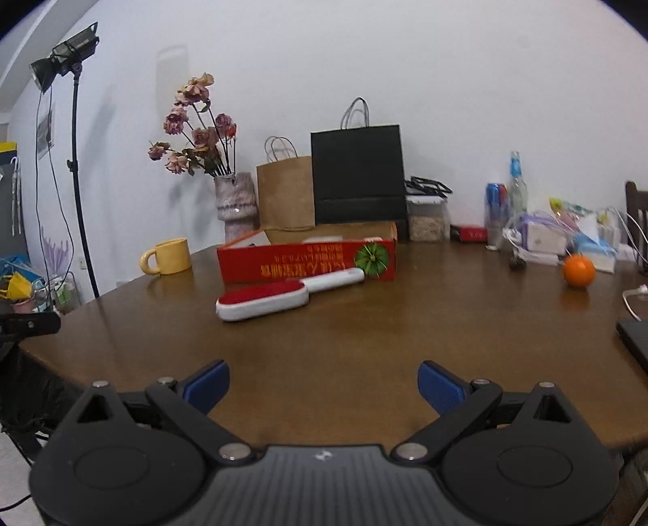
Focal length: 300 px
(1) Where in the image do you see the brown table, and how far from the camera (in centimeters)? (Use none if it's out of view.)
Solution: (365, 336), 33.0 cm
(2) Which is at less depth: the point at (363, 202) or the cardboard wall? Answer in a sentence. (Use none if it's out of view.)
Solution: none
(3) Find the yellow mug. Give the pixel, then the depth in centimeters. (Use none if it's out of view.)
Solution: (168, 256), 68.1 cm
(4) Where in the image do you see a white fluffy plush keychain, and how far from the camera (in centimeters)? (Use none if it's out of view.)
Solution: none
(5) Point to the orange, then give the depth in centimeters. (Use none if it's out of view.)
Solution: (579, 271), 36.9 cm
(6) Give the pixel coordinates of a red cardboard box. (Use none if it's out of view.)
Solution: (308, 261)
